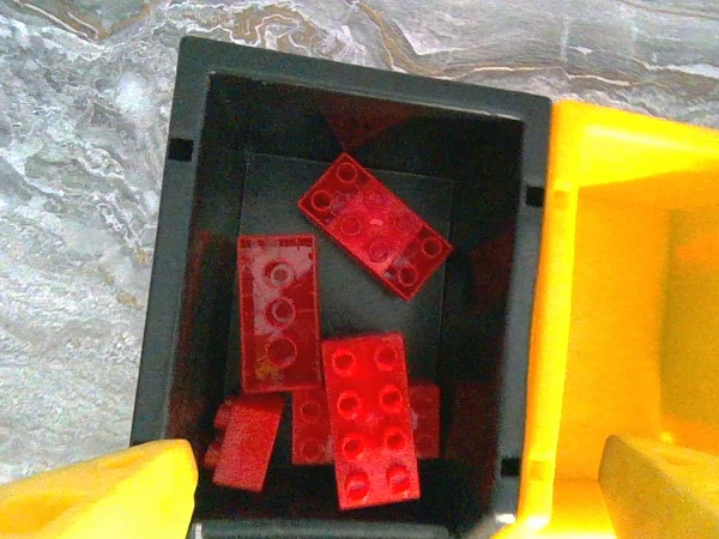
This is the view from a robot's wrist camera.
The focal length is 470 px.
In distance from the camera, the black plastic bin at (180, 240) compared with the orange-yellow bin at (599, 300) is closer.
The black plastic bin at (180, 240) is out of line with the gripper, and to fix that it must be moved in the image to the right.
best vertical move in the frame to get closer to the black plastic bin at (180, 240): up
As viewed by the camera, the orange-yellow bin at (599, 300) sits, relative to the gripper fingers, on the right.
